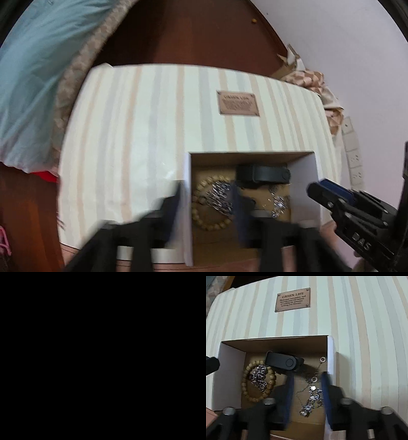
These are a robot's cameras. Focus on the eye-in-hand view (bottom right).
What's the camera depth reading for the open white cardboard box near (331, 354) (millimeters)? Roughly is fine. 135 mm
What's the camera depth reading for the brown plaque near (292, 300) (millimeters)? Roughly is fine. 249 mm
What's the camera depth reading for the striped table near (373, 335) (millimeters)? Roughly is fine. 194 mm
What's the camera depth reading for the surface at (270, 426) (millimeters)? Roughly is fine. 70 mm
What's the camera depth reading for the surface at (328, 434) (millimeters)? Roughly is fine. 121 mm
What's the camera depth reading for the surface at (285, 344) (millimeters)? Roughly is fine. 177 mm
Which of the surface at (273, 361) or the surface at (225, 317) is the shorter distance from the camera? the surface at (273, 361)
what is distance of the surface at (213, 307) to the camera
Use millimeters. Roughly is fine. 336 mm
